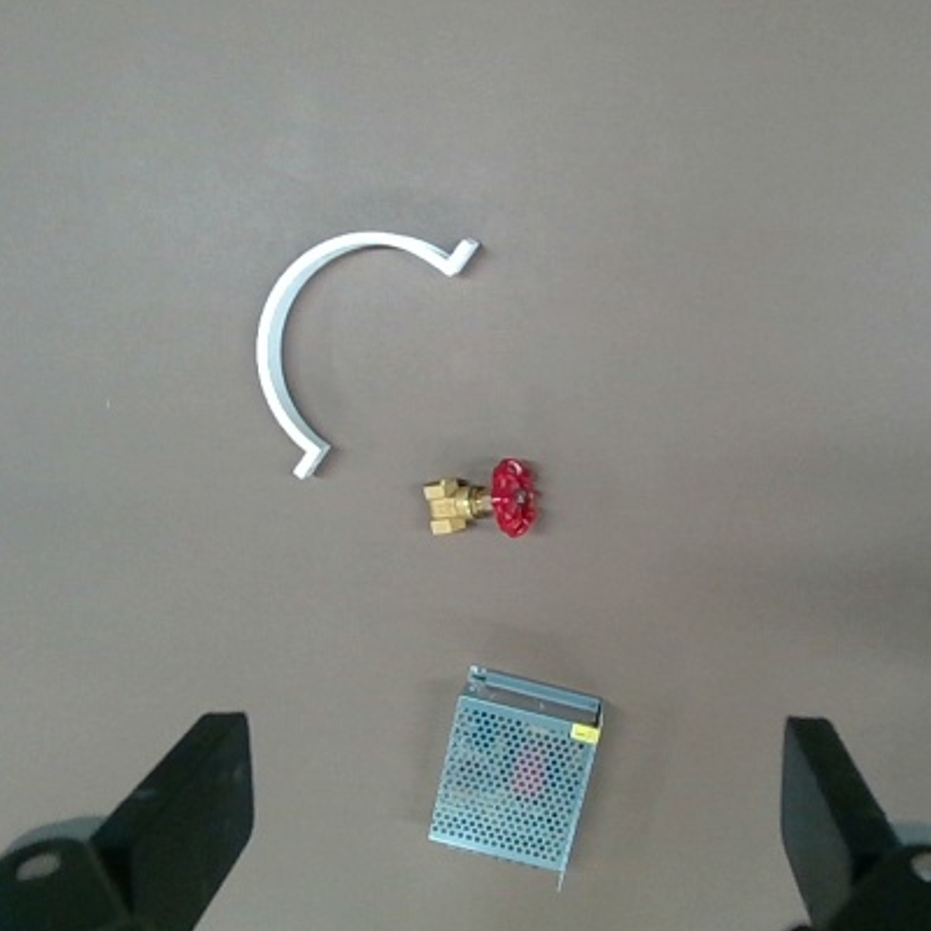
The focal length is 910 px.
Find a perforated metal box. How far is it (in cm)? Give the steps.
Position in the image: (510, 794)
Edges: (495, 854), (537, 683)
Size in pixels = √((537 − 495)² + (854 − 683)²) = 176 px
Actual size ≈ 12.4 cm
Depth = focal length × actual size ÷ size in pixels = 910 × 12.4 ÷ 176 = 64.1 cm
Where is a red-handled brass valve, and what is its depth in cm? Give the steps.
Position in the image: (455, 499)
Edges: (427, 498), (536, 498)
Size in pixels = 536 − 427 = 109 px
Actual size ≈ 7.4 cm
Depth = focal length × actual size ÷ size in pixels = 910 × 7.4 ÷ 109 = 61.8 cm
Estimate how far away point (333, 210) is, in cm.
61.8
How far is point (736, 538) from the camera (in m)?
0.626
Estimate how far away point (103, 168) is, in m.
0.625
